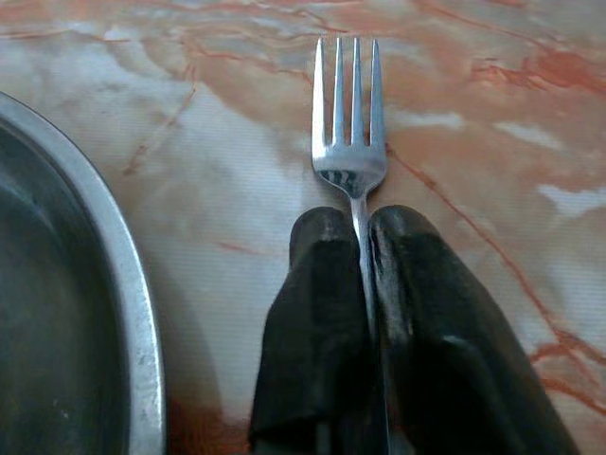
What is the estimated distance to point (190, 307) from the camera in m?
0.100

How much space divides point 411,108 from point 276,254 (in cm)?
7.8

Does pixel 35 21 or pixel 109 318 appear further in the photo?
pixel 35 21

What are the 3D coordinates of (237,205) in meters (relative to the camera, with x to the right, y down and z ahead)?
(-0.020, -0.006, 0.118)

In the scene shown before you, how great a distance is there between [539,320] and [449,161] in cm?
5.6

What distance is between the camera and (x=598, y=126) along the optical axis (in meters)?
0.144

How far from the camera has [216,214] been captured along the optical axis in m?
0.116

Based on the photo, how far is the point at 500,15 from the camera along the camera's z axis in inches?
7.17

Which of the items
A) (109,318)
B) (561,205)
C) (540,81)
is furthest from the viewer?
(540,81)

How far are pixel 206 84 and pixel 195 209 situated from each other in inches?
2.27

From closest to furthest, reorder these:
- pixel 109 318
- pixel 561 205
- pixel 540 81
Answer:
pixel 109 318 → pixel 561 205 → pixel 540 81

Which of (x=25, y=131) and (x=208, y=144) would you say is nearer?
(x=25, y=131)

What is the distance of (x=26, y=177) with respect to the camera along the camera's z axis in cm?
9.9

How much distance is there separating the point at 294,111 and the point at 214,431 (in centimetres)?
10.4

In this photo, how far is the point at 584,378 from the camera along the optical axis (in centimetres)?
9.6

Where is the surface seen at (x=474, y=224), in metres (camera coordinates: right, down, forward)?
(0.053, 0.000, 0.118)

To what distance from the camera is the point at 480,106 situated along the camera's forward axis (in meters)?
0.146

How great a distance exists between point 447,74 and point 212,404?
0.147 meters

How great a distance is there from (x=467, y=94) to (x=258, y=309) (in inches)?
4.59

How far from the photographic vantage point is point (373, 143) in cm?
13.7

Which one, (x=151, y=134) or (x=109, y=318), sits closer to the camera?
(x=109, y=318)

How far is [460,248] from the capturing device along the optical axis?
0.113 meters

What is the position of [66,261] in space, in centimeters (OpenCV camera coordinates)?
(-5.9, 0.9, 9.5)
